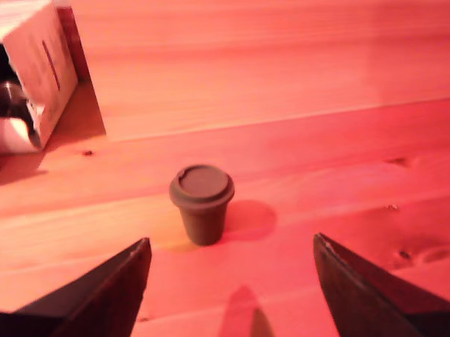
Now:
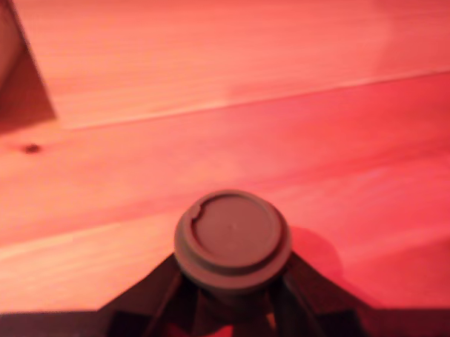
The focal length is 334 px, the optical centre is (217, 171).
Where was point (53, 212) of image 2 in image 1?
[102, 190]
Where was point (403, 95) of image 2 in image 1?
[358, 122]
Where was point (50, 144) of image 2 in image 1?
[101, 151]
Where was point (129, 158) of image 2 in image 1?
[153, 160]
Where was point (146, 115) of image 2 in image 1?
[166, 133]
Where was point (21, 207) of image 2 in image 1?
[82, 186]
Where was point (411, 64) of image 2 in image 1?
[367, 99]
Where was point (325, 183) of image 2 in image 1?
[286, 177]
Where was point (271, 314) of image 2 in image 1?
on the gripper
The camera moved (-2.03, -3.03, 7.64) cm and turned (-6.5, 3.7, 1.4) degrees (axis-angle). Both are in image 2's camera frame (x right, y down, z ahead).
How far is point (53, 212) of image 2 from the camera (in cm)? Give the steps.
Match in image 1: (102, 190)
Lens distortion: small
With the camera's turn undone = (102, 190) rotated by (6.5, -3.7, -1.4) degrees = (77, 155)
Disparity in y = 155 - 212 = -57 px
Pixels from centre = 155 - 171 = -16 px
Depth = (focal length * move down - pixels from centre * move ahead) / disparity = (334 * (-3.03) - (-16) * 7.64) / (-57) = (-1012.02 - (-122.24)) / (-57) = -889.78 / (-57) = 15.6 cm
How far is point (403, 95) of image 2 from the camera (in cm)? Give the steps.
Match in image 1: (358, 122)
Lens distortion: small
With the camera's turn undone = (358, 122) rotated by (6.5, -3.7, -1.4) degrees = (335, 81)
Disparity in x = 335 - 403 = -68 px
Pixels from centre = 335 - 217 = 118 px
Depth = (focal length * move right - pixels from centre * move ahead) / disparity = (334 * (-2.03) - 118 * 7.64) / (-68) = (-678.02 - 901.52) / (-68) = -1579.54 / (-68) = 23.2 cm
